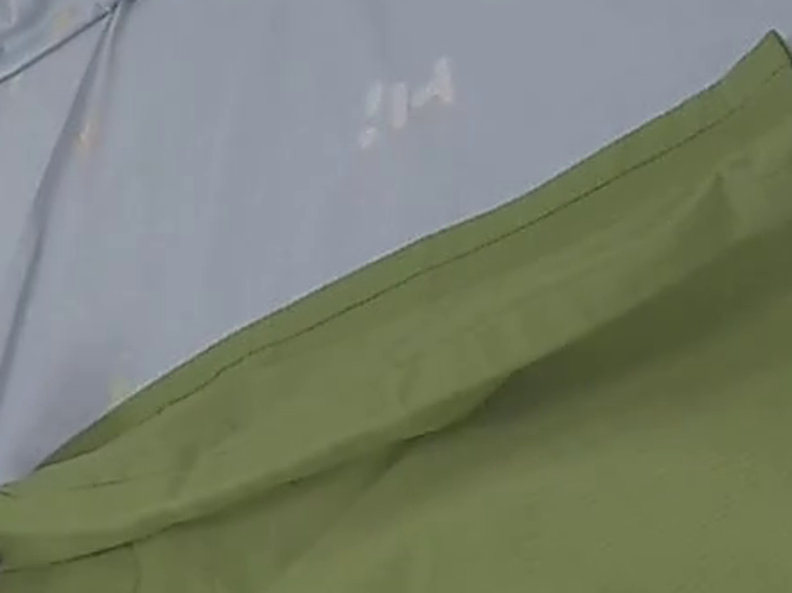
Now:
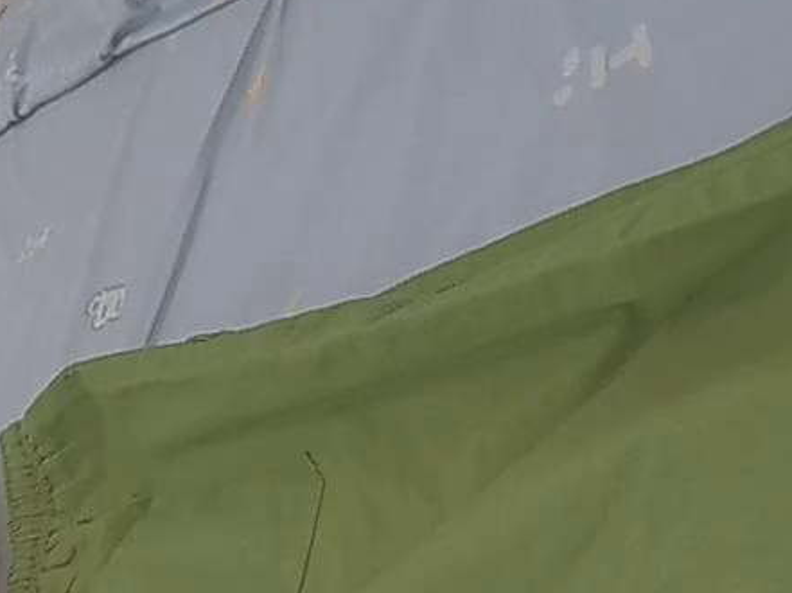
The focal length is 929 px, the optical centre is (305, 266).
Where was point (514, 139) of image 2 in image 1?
[321, 186]
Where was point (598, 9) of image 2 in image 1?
[403, 42]
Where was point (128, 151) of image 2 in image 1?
out of view
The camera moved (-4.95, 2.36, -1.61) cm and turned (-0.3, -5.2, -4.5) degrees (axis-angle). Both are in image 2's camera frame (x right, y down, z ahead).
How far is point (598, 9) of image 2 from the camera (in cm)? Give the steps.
In image 1: (403, 42)
Lens distortion: too large to triangulate
Depth ≈ 41.7 cm
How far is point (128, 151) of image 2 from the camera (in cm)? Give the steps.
In image 1: out of view, so can't triangulate
Depth ≈ 78.0 cm
